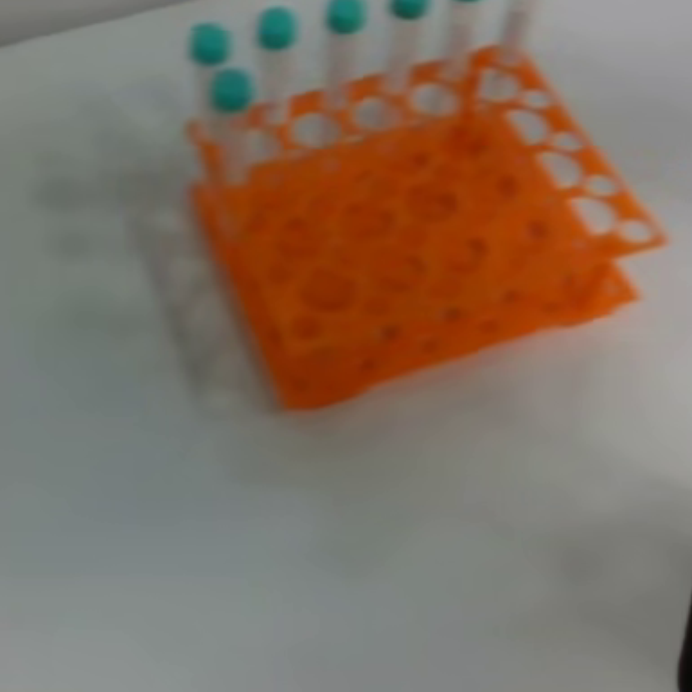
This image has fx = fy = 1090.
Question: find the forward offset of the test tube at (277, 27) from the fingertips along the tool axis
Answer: 41.9 cm

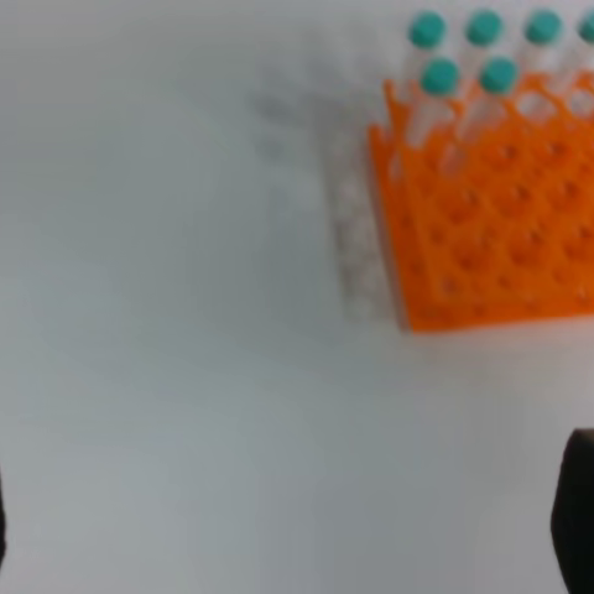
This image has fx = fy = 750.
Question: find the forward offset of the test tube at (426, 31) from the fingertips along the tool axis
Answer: 32.3 cm

